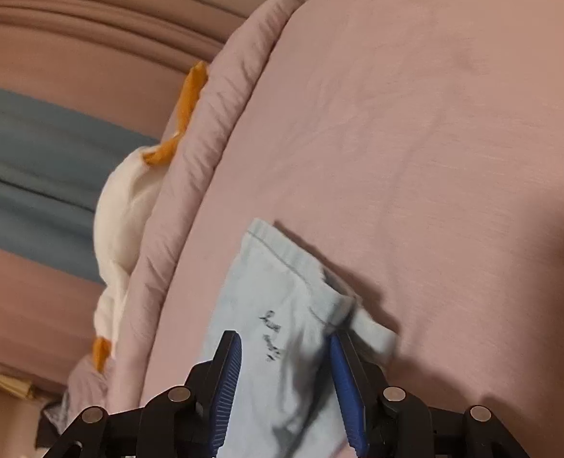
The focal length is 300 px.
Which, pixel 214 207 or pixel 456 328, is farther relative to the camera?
pixel 214 207

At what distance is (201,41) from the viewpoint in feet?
3.878

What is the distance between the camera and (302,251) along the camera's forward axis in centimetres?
16.5

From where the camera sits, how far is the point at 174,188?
559mm

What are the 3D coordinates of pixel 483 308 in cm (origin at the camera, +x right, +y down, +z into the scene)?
(6.4, 2.3, 7.6)

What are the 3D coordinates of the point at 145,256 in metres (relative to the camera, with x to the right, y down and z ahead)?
(-0.291, 0.053, 0.585)

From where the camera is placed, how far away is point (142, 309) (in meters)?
0.579

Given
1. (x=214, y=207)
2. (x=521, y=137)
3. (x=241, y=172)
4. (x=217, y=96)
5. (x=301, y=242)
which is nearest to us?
(x=521, y=137)

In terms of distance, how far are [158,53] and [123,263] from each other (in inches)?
39.79

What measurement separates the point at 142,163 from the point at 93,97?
2.642 ft

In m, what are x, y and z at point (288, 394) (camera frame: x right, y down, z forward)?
(0.003, 0.082, 0.132)

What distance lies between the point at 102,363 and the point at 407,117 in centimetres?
101.1

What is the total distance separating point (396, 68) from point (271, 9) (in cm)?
51.0

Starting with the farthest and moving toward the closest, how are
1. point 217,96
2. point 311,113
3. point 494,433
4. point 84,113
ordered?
point 84,113
point 217,96
point 311,113
point 494,433

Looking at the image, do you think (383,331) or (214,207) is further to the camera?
(214,207)

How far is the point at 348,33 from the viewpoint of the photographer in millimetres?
221

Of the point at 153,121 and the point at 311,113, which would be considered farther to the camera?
the point at 153,121

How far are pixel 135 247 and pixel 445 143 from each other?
0.768 meters

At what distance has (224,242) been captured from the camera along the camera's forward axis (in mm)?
335

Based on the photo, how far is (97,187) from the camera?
1167 mm

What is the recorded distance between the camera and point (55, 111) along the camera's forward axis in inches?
40.08

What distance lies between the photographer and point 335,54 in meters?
0.229

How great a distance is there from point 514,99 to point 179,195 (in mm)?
552
